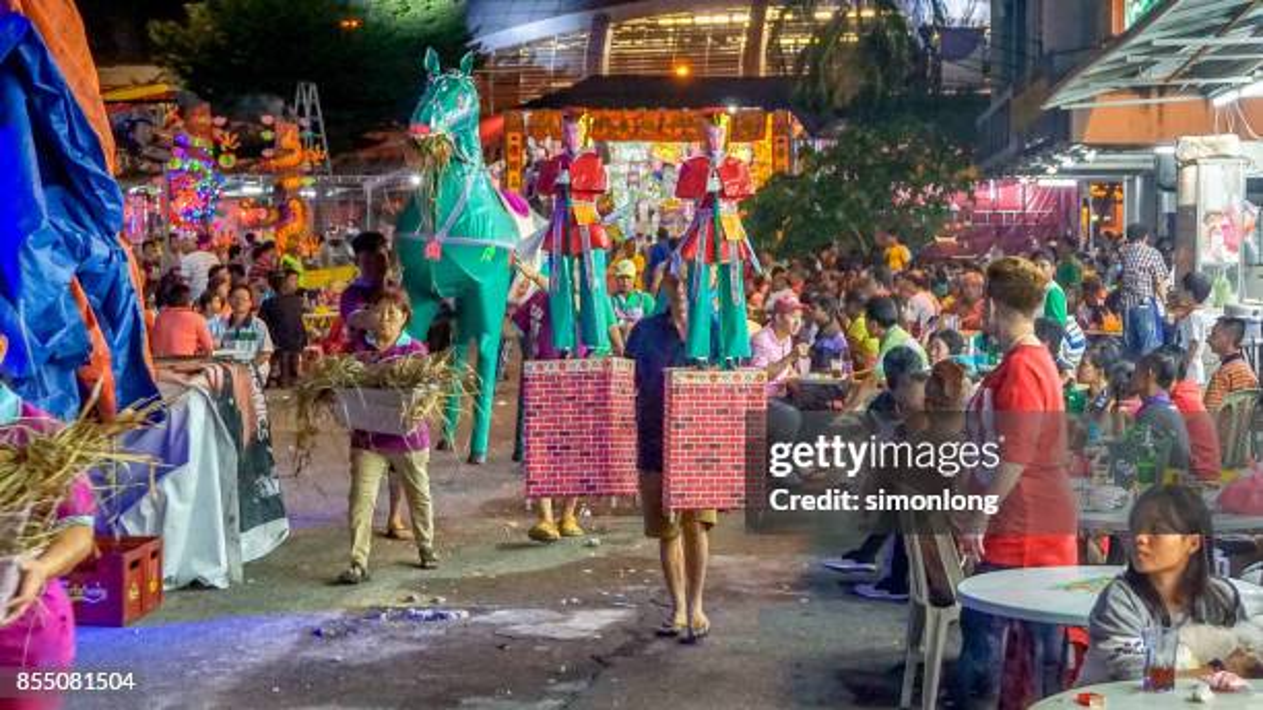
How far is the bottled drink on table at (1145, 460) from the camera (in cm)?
734.4
